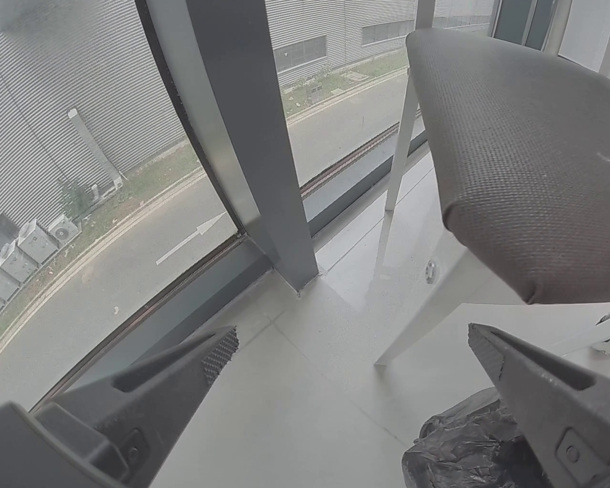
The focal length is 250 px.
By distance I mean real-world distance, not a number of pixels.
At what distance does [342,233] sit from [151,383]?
551mm

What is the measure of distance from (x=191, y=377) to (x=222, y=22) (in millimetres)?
220

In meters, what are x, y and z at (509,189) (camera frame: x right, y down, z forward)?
(0.076, -0.018, 0.072)

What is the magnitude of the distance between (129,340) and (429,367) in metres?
0.579

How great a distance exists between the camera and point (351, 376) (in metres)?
0.430

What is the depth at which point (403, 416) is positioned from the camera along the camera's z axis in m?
0.376

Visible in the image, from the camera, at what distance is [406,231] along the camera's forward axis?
0.571m

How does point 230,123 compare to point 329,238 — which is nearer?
point 230,123

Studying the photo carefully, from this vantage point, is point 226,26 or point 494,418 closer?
point 226,26

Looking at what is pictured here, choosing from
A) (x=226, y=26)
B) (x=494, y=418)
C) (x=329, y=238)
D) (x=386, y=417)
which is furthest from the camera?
(x=329, y=238)

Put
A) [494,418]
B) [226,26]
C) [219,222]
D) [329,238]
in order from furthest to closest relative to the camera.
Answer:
[329,238], [219,222], [494,418], [226,26]

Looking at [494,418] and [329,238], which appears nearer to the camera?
[494,418]

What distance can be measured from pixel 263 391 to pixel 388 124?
2.492 ft

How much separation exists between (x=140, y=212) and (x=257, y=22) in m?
0.339

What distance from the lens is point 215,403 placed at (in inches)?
16.93

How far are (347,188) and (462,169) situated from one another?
510 mm

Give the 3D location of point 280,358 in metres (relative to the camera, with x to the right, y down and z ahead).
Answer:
(-0.050, 0.219, 0.463)

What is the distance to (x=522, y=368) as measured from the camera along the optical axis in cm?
5.5

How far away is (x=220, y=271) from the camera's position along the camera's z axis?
1.647ft

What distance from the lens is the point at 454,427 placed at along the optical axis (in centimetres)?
18.8

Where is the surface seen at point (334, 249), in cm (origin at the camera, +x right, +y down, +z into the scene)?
(6.7, 1.4, 57.0)

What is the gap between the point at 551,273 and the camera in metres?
0.056

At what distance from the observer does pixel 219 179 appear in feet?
1.327
